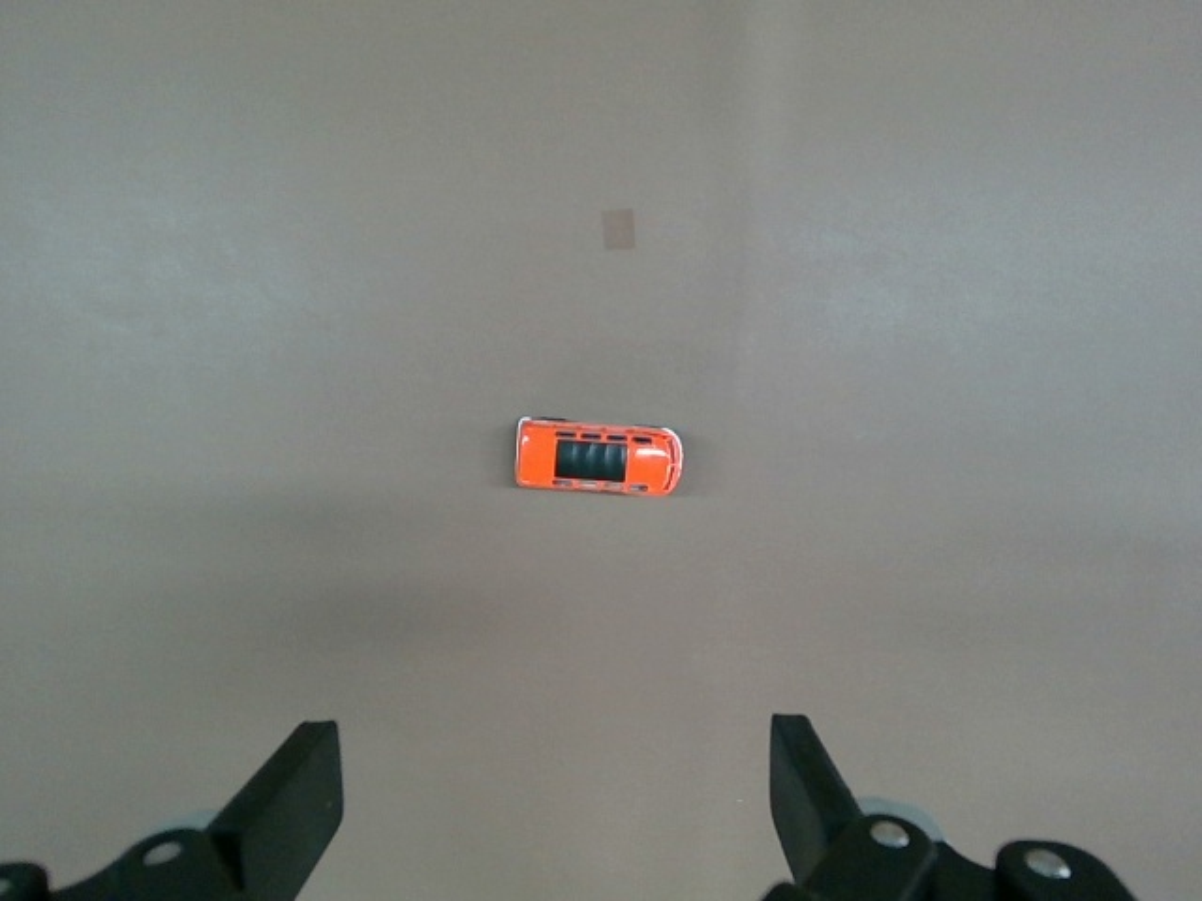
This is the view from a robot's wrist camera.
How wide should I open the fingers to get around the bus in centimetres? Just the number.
4.7

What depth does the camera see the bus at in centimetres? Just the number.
51.1

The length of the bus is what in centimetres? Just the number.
11.9

